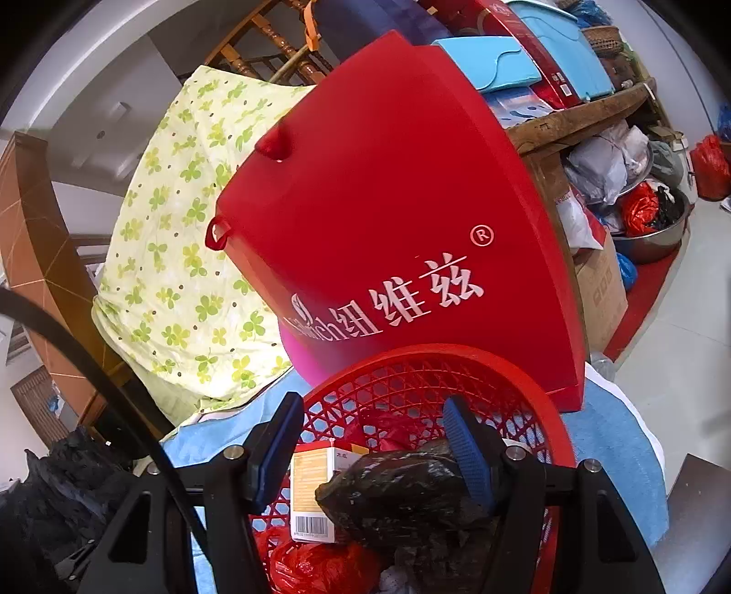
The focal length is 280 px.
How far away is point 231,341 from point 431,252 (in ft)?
3.218

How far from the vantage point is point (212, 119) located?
2.329 feet

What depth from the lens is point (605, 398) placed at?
0.632ft

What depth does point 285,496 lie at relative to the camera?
0.200 meters

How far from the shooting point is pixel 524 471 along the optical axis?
0.063 m

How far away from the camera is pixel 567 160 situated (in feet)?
2.067

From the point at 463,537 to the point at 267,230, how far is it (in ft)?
0.746

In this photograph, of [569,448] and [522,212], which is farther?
[522,212]

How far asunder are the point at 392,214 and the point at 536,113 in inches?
17.05

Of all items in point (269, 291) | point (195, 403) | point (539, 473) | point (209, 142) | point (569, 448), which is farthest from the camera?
point (195, 403)

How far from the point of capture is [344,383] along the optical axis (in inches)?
9.44

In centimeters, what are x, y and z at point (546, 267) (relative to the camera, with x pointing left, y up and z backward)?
(-10.8, 3.4, -14.6)

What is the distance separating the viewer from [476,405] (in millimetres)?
188

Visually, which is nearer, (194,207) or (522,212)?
(522,212)

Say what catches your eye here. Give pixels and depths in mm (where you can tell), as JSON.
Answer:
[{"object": "basket", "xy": [410, 361], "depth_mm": 213}, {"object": "black bag", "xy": [410, 494], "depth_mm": 100}, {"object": "box", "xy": [307, 479], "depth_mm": 180}, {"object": "metal bowl", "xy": [654, 237]}]

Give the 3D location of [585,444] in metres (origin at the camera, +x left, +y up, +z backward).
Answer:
(-0.184, -0.104, -0.171)

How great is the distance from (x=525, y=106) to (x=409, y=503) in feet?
1.924

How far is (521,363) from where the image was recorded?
19.4 centimetres
